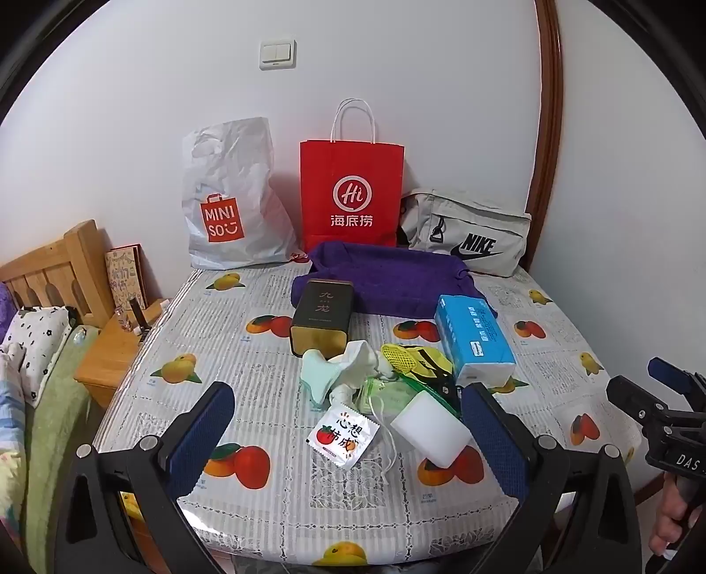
What's the depth to the dark tea tin located at (x=322, y=318)?

36.5 centimeters

What's the depth to the red paper bag located at (x=351, y=190)?

55.9 centimeters

What's the depth to the small persimmon-print packet located at (x=343, y=435)?

27.1 centimeters

What's the depth to the white Miniso bag located at (x=230, y=199)?

45.5 centimeters

What's the depth to the white sponge block located at (x=431, y=427)?

25.4 centimeters

What's the depth to the folded purple towel located at (x=388, y=276)?

57.9 centimeters

Tell me the distance from the viewpoint to point (x=157, y=384).

31.1 centimeters

